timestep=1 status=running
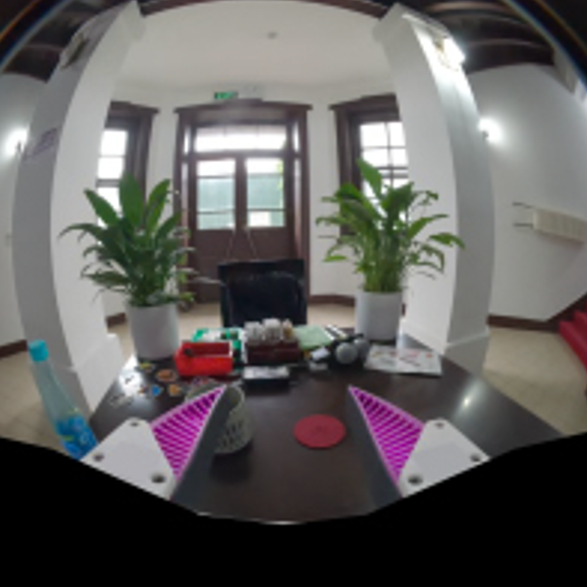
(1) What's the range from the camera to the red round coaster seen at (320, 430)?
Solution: about 41cm
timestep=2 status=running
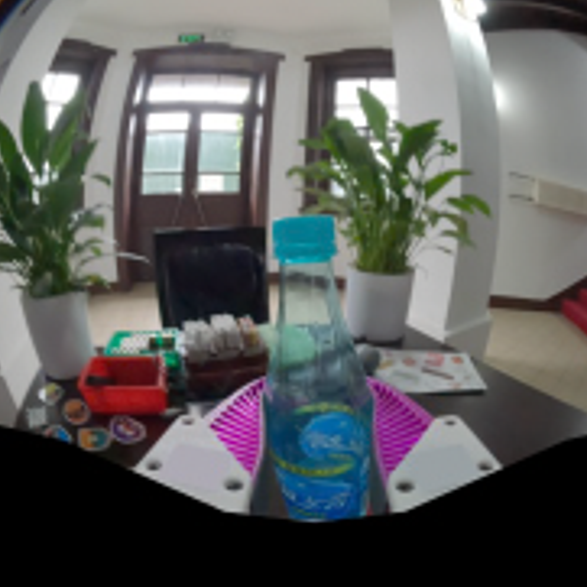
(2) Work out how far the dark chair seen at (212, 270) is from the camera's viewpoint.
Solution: about 93cm
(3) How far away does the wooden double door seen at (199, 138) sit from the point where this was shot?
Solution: about 312cm
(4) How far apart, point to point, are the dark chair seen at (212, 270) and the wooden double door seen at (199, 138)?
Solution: about 306cm
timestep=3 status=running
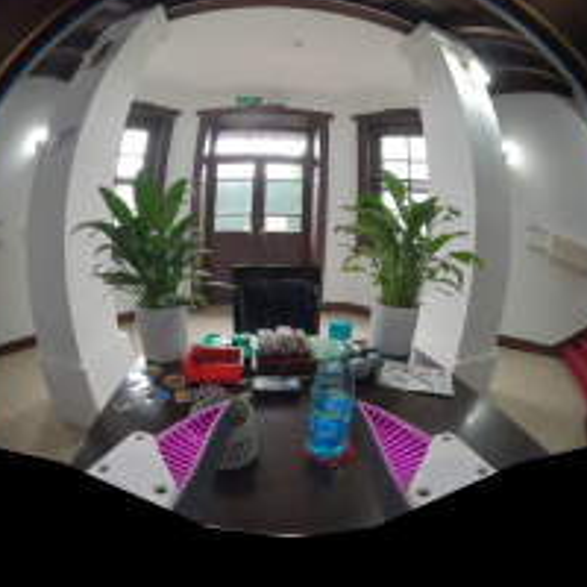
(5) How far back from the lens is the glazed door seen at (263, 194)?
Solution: about 372cm
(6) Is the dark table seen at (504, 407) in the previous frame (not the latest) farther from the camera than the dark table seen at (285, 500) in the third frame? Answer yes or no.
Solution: yes
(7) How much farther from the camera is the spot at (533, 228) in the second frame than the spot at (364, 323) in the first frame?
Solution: 148cm
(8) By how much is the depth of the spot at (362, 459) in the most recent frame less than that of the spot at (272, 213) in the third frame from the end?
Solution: 350cm
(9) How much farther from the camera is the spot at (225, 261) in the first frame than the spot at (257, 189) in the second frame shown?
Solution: 73cm
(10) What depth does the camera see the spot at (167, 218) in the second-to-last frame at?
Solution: about 333cm
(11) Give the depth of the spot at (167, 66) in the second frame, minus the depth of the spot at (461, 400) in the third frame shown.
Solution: 203cm
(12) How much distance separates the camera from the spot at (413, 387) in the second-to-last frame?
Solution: about 44cm
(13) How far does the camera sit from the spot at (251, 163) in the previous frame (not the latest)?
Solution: about 335cm
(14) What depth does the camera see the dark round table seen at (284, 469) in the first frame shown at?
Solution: about 33cm
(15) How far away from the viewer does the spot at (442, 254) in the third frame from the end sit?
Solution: about 75cm
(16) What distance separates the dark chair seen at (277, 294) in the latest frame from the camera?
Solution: about 117cm
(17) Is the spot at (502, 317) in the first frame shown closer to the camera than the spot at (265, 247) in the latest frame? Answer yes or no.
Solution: yes
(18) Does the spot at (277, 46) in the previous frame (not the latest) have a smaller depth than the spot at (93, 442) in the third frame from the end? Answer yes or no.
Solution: no
